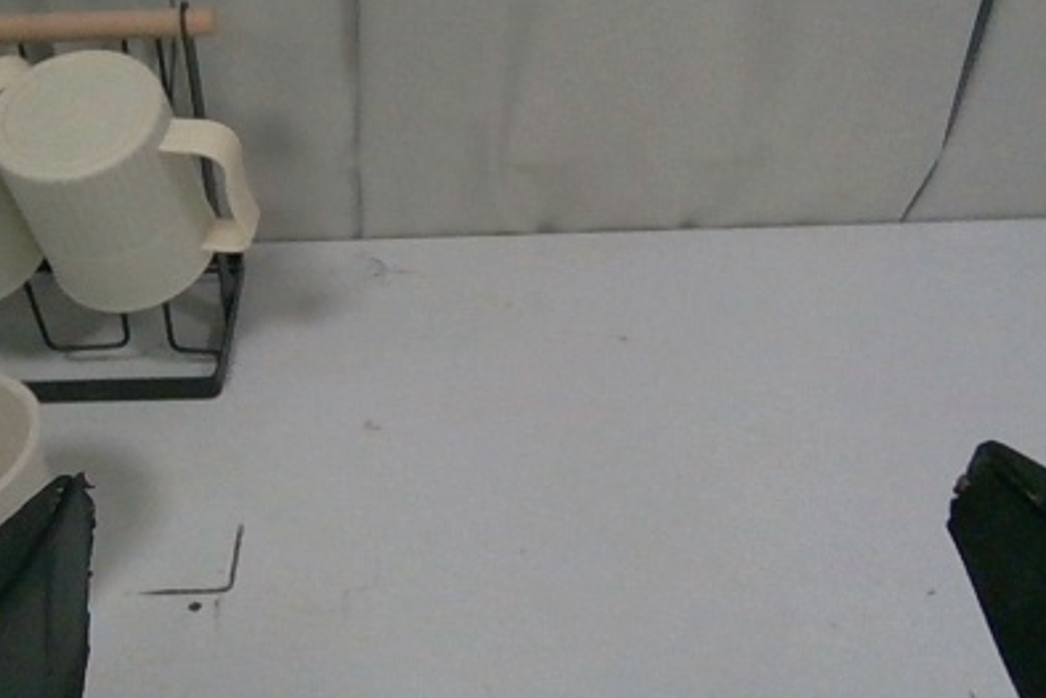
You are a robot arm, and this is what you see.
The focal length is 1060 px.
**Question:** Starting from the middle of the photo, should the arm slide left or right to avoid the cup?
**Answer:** right

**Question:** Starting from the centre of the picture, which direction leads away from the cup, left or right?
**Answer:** right

